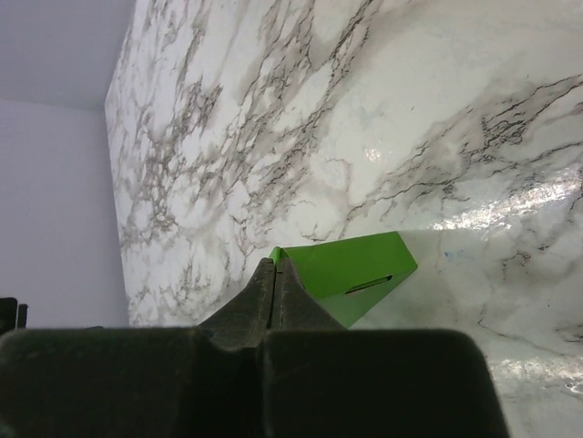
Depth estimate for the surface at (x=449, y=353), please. 3.3 cm
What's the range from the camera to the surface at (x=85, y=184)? 81.1 cm
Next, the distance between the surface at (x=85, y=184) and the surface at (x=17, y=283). 24.6 cm
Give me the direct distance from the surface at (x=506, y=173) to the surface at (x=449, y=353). 15.2 cm
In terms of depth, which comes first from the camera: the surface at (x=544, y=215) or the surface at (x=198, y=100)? the surface at (x=544, y=215)
